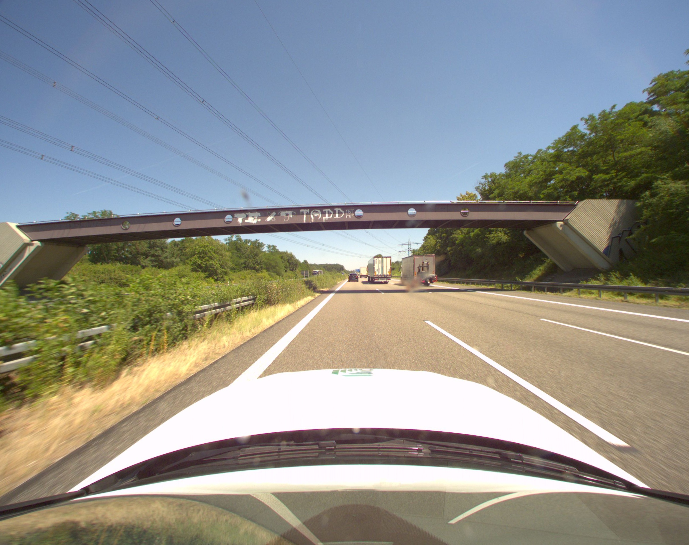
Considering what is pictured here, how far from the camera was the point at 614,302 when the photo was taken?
40.8 ft

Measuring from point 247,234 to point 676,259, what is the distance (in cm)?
2884

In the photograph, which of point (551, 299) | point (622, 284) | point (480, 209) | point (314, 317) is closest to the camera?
point (314, 317)

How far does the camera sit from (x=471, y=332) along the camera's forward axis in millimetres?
6504

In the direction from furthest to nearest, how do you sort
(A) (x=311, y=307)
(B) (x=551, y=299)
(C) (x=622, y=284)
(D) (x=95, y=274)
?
(D) (x=95, y=274) → (C) (x=622, y=284) → (B) (x=551, y=299) → (A) (x=311, y=307)

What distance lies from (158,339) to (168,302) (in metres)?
1.72

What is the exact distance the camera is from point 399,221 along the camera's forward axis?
2000 cm

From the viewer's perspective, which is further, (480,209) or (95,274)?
(95,274)

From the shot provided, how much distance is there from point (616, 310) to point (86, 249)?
36746mm

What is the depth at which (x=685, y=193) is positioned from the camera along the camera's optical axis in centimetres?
1480

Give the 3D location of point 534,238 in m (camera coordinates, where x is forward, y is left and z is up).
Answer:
(22.41, -16.07, 2.82)

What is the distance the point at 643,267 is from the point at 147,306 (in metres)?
24.2

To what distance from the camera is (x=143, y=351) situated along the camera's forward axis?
14.8 ft

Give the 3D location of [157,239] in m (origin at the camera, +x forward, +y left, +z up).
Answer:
(23.13, 17.24, 2.80)

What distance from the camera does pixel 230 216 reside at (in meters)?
19.7

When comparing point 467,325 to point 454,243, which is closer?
point 467,325

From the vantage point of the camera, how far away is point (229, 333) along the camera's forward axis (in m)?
6.36

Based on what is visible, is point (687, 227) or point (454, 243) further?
point (454, 243)

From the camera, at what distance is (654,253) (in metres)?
15.6

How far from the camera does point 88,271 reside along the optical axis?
31.7m

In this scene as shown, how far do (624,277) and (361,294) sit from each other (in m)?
17.2

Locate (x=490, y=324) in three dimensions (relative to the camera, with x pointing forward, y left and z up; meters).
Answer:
(7.51, -4.12, -1.54)

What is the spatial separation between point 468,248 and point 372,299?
93.8 ft
